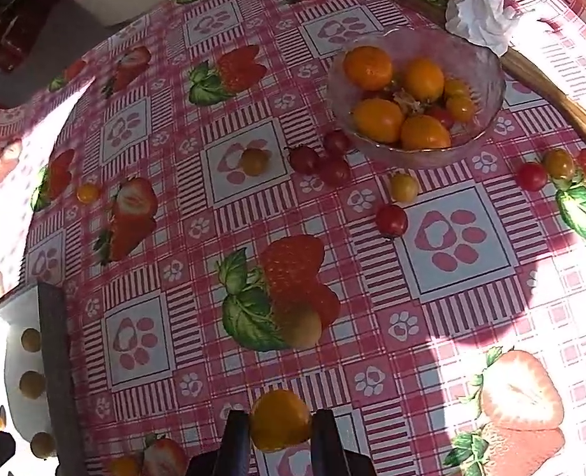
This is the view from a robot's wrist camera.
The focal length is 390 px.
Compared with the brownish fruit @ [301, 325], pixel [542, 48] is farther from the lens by four centimetres.
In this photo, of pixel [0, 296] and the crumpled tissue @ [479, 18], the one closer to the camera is the crumpled tissue @ [479, 18].
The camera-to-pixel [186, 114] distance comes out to thirty-seven centimetres.
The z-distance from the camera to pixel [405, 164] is twenty-five centimetres.
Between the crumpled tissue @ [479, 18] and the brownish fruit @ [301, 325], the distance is twenty-nine centimetres.
